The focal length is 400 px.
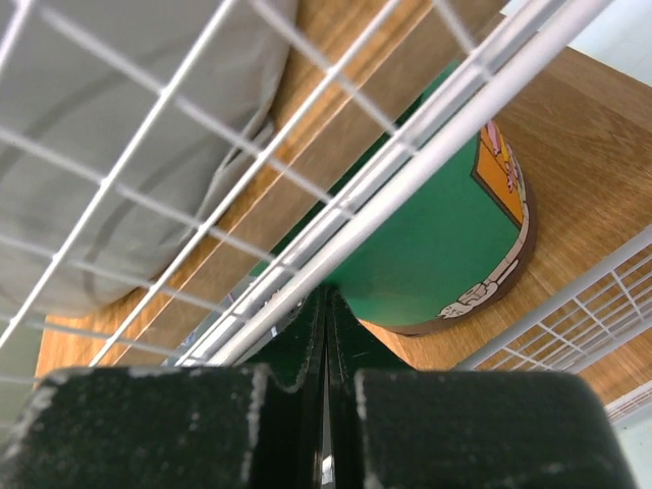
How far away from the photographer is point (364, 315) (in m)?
0.168

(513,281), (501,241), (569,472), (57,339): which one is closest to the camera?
(569,472)

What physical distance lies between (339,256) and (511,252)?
13.1 centimetres

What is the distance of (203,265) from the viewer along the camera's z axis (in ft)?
0.215

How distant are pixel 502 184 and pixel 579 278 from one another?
0.164 ft

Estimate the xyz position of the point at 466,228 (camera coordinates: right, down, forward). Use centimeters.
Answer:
(4.9, -0.5, 14.1)

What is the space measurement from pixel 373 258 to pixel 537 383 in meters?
0.098

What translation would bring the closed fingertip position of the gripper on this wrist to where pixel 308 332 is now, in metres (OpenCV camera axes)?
(-0.004, 0.005, -0.054)

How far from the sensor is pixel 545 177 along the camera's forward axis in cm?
19.9

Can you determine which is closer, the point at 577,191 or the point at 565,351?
the point at 565,351

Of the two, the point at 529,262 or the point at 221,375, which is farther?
the point at 529,262

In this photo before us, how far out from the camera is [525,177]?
0.640 ft

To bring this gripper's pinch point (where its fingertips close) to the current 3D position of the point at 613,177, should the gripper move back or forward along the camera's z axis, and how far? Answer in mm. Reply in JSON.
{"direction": "forward", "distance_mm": 27}

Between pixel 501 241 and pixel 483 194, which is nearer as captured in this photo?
pixel 483 194

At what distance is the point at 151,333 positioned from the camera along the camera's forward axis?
7.3cm

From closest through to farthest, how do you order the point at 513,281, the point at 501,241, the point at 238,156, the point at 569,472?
the point at 569,472 → the point at 238,156 → the point at 501,241 → the point at 513,281

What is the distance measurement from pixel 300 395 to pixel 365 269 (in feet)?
0.303

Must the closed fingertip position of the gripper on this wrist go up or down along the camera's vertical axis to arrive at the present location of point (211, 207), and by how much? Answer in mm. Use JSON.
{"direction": "up", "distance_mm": 22}

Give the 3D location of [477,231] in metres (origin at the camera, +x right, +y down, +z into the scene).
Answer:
(0.055, -0.004, 0.146)

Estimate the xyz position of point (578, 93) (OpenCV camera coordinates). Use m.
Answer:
(0.129, -0.077, 0.203)

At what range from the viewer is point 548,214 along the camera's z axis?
0.627ft

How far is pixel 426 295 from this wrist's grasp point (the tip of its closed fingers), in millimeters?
43

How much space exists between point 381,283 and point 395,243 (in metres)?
0.021

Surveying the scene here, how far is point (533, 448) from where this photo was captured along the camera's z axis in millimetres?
30

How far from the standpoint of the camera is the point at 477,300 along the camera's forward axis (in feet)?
0.584

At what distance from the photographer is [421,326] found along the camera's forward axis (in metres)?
0.192

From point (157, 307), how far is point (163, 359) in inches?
0.51
